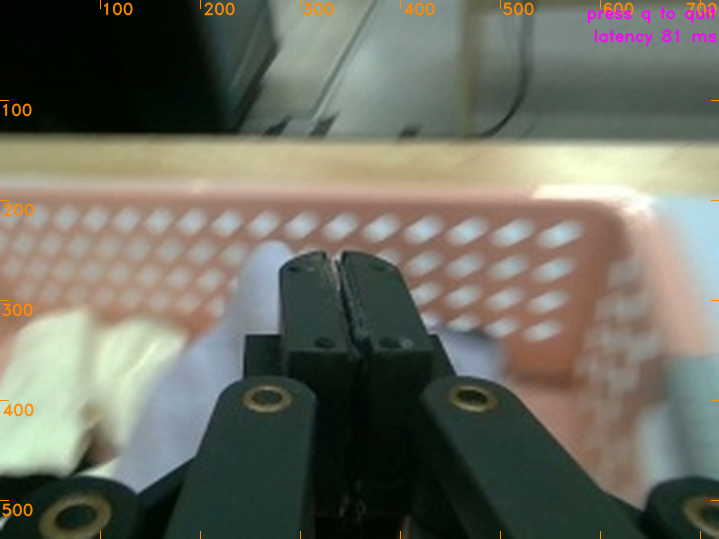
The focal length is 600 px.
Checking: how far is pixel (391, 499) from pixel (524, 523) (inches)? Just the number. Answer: 1.3
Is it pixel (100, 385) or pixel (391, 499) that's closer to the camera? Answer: pixel (391, 499)
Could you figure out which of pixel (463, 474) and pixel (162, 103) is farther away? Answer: pixel (162, 103)
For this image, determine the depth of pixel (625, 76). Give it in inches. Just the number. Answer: 70.4
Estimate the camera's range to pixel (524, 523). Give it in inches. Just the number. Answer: 2.2
